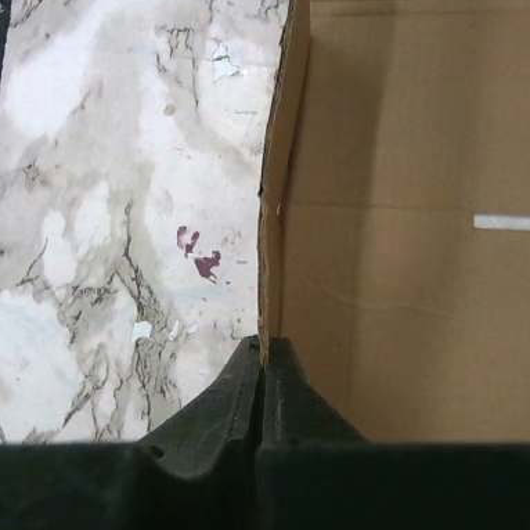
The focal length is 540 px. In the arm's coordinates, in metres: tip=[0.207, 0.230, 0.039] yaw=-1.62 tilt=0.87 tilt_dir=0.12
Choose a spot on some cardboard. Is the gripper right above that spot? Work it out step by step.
Cardboard: pixel (489, 78)
Going straight down, the gripper lands at: (291, 338)
Error right in the image: about 0.061 m
Error up in the image: about 0.077 m
Image right, in the arm's axes = (cos(yaw), sin(yaw)) = (cos(-1.62), sin(-1.62)) = (-0.049, -0.999)
Image up, in the arm's axes = (-sin(yaw), cos(yaw)) = (0.999, -0.049)
Move = error right * image right + error up * image up = 0.061 * (-0.049, -0.999) + 0.077 * (0.999, -0.049) = (0.074, -0.065) m
Goal = tip + move = (0.207, 0.230) + (0.074, -0.065) = (0.281, 0.165) m
Length of the move = sqrt(0.074^2 + (-0.065)^2) = 0.098 m
Lined up (within 0.02 m)? 0.098 >= 0.02, so no
